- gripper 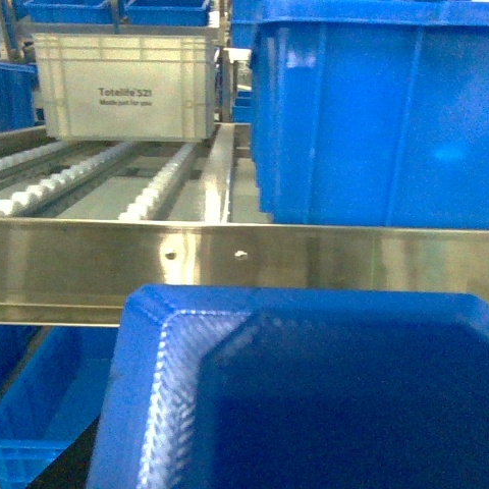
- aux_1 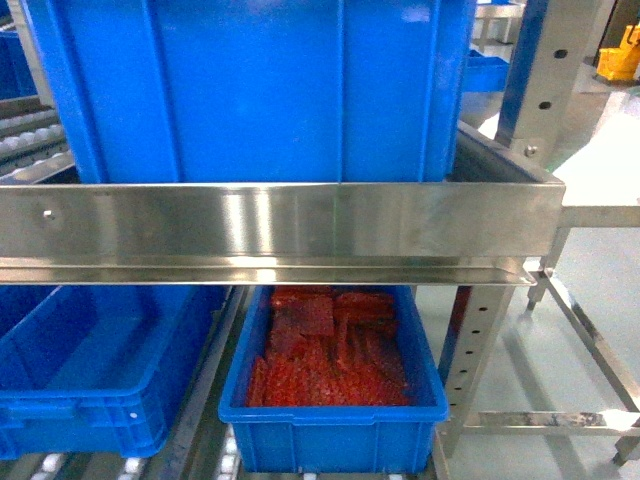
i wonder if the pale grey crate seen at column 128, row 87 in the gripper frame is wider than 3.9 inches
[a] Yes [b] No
[a]
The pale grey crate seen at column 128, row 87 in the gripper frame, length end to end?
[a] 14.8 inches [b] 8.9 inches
[a]
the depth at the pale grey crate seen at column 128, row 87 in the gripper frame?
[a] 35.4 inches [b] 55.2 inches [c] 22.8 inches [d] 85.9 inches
[a]
